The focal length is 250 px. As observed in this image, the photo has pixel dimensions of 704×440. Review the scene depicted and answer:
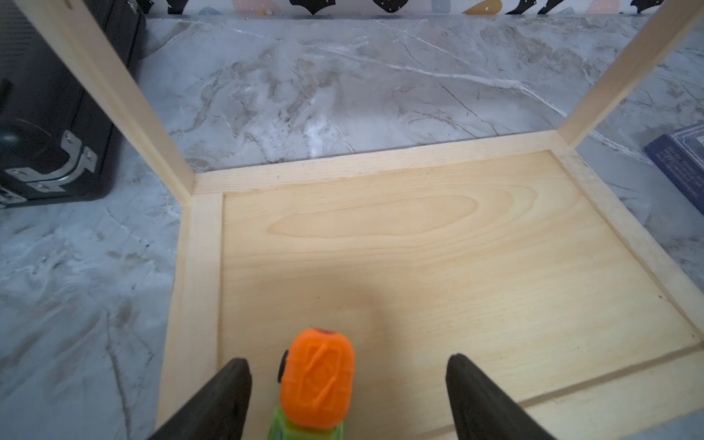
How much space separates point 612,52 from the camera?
0.990ft

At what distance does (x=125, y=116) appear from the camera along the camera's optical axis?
0.362ft

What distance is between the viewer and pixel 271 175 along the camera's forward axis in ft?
0.568

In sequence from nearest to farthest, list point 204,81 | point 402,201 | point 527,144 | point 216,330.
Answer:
point 216,330
point 402,201
point 527,144
point 204,81

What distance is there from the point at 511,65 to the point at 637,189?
16.8 cm

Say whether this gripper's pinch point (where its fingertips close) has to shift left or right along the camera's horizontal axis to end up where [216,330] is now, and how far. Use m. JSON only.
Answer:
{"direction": "left", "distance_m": 0.072}

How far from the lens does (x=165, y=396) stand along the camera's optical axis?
0.134m

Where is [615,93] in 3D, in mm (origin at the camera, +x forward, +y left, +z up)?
(164, -178, 85)

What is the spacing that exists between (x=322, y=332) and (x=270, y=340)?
57mm

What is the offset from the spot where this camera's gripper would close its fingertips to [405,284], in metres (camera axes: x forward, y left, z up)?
(0.052, -0.034, 0.019)

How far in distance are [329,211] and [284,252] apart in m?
0.039

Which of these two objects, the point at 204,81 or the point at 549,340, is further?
the point at 204,81

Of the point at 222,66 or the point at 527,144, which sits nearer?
the point at 527,144

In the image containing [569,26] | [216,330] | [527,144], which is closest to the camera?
[216,330]

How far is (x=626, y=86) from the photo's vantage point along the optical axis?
15.7cm

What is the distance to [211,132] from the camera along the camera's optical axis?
8.36 inches

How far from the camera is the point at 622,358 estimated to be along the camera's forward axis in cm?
14.5

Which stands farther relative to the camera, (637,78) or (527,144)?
(527,144)

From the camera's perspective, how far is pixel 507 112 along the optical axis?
248 mm

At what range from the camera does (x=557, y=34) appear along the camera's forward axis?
309 mm

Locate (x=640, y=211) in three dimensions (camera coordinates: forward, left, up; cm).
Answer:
(21.1, -25.0, 1.4)

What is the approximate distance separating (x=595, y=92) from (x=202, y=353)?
1.001ft

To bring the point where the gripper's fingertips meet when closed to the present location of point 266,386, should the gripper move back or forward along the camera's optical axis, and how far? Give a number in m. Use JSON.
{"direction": "forward", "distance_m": 0.031}

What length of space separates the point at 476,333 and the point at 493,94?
0.233 metres

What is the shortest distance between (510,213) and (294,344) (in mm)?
165

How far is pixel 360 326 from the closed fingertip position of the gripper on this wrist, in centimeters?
4.2

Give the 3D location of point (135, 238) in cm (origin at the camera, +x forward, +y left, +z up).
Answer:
(17.2, 14.8, -0.6)
